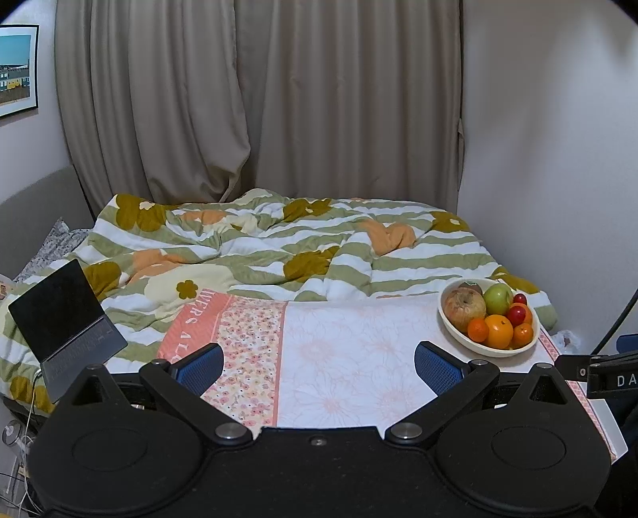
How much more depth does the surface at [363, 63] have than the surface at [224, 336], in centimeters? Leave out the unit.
69.7
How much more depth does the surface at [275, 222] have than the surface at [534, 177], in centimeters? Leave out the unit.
36.9
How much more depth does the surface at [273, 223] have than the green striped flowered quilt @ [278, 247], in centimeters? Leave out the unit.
16.6
